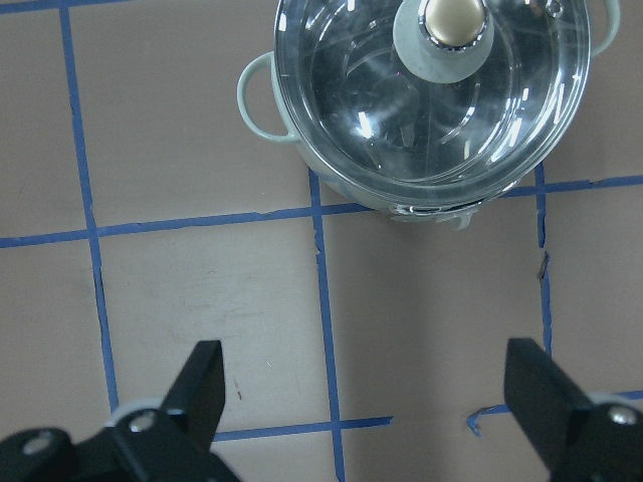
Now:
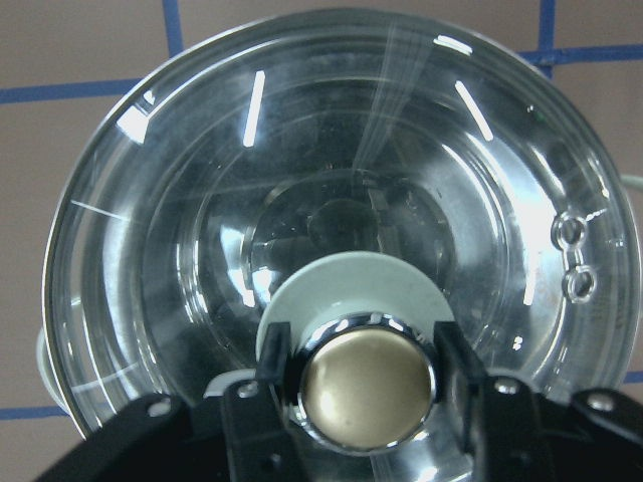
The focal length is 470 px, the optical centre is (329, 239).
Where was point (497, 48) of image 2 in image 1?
out of view
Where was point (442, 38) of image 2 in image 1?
out of view
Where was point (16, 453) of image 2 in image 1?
[165, 261]
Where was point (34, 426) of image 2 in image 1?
[181, 237]
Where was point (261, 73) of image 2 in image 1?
out of view
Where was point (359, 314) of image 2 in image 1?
out of view
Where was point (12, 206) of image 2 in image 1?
[179, 71]
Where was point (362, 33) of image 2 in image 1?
out of view
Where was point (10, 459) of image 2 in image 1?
[160, 266]
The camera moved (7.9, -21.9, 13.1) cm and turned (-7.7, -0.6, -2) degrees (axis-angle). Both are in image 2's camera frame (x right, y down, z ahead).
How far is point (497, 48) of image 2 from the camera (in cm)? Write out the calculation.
Same point in image 1: out of view, so can't triangulate
Depth ≈ 19.6 cm
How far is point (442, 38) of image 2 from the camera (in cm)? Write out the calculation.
Same point in image 1: out of view, so can't triangulate
Depth ≈ 19.8 cm
